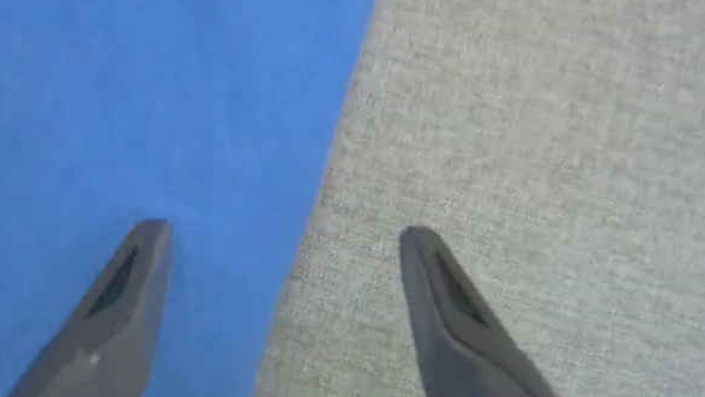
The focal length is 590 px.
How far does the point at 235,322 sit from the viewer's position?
13.8 cm

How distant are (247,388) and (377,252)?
45 millimetres

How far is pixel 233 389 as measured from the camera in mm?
138

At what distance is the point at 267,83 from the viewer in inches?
5.43

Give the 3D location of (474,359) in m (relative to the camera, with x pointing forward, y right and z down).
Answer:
(0.082, 0.016, 0.021)

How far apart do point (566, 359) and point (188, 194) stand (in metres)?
0.096

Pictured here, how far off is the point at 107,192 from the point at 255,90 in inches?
1.68

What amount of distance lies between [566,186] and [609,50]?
0.035m

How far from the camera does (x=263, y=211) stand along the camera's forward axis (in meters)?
0.139

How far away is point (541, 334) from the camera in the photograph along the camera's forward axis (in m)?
0.146

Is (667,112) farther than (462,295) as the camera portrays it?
Yes

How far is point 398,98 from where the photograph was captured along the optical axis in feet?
0.479

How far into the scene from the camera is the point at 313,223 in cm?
14.3

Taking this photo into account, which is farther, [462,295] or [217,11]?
[217,11]

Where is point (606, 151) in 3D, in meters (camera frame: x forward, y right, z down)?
(0.149, 0.059, -0.011)

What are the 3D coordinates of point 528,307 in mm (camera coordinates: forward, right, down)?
(146, 41, 25)

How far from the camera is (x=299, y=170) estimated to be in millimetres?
140

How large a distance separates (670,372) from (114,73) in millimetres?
147

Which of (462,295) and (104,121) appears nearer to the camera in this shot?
(462,295)

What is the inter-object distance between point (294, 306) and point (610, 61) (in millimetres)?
96

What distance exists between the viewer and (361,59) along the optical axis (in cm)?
14.6
